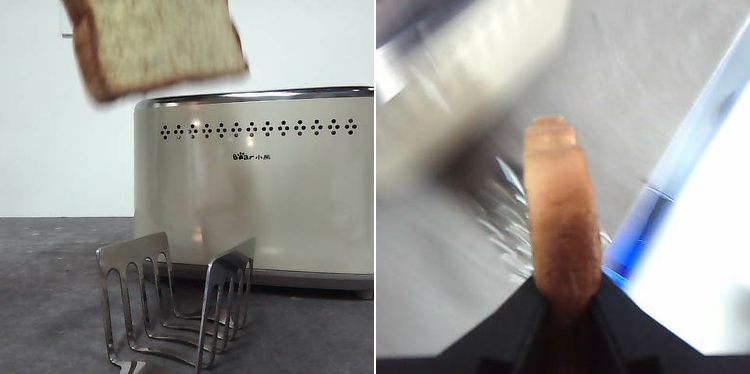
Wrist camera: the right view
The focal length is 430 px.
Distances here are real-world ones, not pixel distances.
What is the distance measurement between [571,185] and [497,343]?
38 mm

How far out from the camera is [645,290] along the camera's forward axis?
0.401m

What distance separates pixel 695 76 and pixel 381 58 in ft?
1.022

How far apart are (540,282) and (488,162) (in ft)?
1.011

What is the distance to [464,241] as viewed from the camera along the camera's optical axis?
0.391m

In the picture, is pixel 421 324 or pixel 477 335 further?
pixel 421 324

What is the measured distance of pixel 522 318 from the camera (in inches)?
3.66

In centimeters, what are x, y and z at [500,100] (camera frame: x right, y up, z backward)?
(-5.5, 7.6, -37.8)

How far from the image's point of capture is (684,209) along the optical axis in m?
0.418

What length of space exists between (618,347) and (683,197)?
0.356 metres

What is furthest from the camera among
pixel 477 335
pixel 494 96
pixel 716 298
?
pixel 716 298

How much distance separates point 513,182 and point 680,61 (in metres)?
0.206

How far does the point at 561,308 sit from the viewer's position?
102mm

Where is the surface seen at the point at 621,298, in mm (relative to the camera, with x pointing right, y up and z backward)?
(14, -26, -101)

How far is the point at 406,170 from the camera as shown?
0.339 metres

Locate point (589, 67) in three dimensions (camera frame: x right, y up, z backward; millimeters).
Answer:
(26, 116, -421)

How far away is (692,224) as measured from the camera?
0.416 m

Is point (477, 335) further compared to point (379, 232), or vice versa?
point (379, 232)

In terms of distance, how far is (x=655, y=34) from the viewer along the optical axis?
0.432m

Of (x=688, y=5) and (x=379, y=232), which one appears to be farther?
(x=688, y=5)

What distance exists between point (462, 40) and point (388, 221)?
0.210 meters

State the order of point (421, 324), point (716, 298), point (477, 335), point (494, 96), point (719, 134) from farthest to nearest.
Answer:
point (719, 134) → point (716, 298) → point (421, 324) → point (494, 96) → point (477, 335)

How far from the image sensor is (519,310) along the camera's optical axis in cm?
9.6
